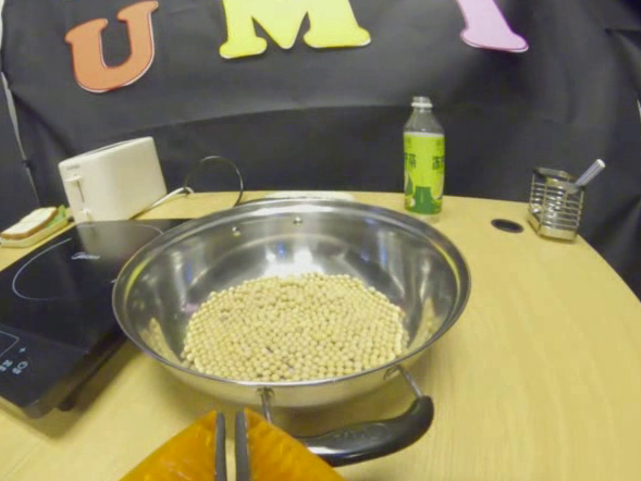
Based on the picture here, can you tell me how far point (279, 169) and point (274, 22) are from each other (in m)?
0.43

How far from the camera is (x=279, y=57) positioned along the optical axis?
723mm

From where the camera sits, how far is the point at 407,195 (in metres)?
0.55

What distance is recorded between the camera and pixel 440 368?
246mm

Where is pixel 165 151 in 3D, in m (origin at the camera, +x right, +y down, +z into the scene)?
(-0.382, -0.273, 0.816)

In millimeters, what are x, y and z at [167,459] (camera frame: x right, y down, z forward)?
(-47, 84, 87)

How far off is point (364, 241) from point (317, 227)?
0.176 feet

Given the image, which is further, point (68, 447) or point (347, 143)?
point (347, 143)

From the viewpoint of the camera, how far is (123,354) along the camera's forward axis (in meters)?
0.24

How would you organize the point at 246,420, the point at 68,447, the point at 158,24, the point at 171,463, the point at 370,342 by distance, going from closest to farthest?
the point at 171,463, the point at 246,420, the point at 68,447, the point at 370,342, the point at 158,24

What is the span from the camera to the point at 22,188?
0.75 metres

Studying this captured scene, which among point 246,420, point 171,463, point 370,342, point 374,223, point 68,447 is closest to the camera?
point 171,463

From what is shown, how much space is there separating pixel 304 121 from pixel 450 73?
0.38m

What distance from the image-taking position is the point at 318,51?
710 millimetres

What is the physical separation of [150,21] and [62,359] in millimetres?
947

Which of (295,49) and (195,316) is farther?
(295,49)

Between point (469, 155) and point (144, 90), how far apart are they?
817 mm

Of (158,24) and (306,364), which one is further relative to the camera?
(158,24)

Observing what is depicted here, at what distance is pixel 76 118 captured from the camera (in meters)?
0.75

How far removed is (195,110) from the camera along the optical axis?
0.78m

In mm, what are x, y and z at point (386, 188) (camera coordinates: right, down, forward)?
(159, -137, 803)

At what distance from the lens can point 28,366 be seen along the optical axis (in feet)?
0.54

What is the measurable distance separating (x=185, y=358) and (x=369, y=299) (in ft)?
0.56
